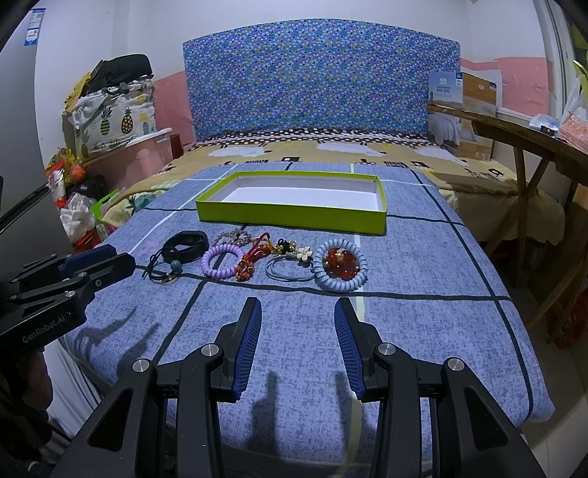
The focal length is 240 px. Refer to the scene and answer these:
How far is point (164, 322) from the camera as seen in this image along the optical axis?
0.187 m

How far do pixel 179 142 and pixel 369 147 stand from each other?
4.073 ft

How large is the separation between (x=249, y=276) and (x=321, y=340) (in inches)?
4.16

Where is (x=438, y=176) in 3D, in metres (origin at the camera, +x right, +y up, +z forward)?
(0.519, 0.230, 0.721)

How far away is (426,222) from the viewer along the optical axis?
321 mm

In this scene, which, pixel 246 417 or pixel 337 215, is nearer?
pixel 246 417

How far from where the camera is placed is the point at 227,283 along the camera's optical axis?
235mm

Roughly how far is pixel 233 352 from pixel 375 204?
0.353m

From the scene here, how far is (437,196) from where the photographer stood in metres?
0.400

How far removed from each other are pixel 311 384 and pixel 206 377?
0.345 feet

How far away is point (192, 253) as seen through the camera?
26.7 cm

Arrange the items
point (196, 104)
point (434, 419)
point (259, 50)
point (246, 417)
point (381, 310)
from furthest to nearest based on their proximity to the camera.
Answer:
point (196, 104) → point (259, 50) → point (381, 310) → point (246, 417) → point (434, 419)

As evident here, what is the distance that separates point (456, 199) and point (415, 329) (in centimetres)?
63.2

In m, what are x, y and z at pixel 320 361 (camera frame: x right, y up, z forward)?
(0.019, -0.089, 0.156)

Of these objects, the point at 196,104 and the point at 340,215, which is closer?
the point at 340,215

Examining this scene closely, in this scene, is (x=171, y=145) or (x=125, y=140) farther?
(x=171, y=145)

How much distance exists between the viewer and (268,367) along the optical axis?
153 millimetres

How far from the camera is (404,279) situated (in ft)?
0.735

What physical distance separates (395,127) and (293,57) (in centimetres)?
83.6

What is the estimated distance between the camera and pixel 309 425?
0.115m

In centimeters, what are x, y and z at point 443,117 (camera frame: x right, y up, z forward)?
(91.1, 75.1, 109.9)

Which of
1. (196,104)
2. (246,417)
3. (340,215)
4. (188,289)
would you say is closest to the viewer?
(246,417)

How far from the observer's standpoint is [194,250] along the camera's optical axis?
0.882 ft
